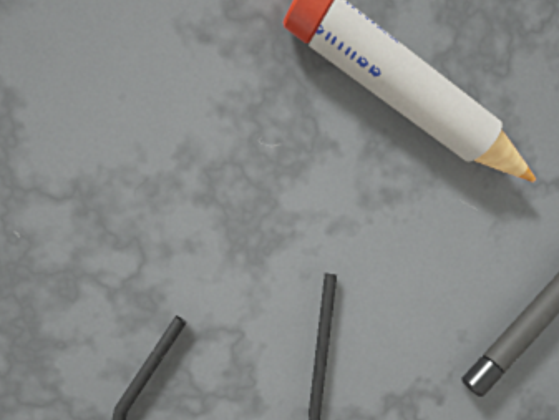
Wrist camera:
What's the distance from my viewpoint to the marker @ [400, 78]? It's about 5.6 inches away.
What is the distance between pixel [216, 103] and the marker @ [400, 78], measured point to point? About 2.3 inches, straight-line.
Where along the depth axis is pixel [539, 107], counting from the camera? Approximately 6.6 inches.
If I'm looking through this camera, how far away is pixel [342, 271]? Looks like 6.1 inches.
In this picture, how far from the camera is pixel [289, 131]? Pixel [289, 131] sits about 6.0 inches away.
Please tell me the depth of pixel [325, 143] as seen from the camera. It's about 6.1 inches away.
